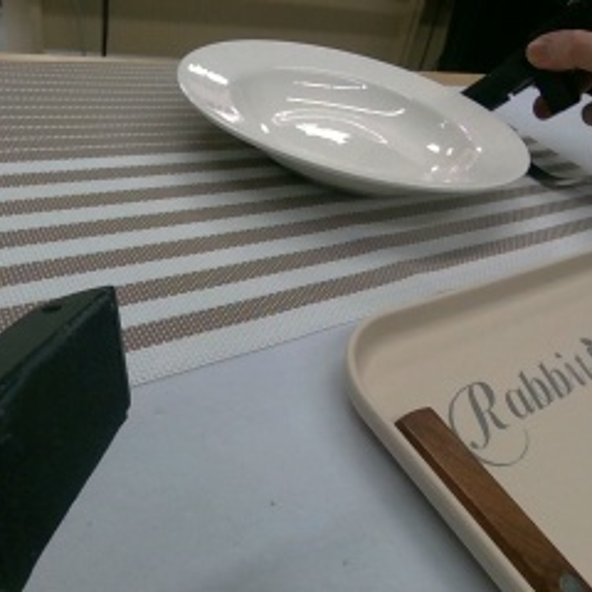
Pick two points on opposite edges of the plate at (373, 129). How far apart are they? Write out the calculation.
Actual span ≈ 20.0 cm
Opposite edges: (179, 70), (522, 173)
Span in the image = √((522 − 179)² + (173 − 70)²) = 358 px
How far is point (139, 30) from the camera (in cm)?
139.1
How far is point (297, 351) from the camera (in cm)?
19.6
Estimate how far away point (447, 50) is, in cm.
165.6
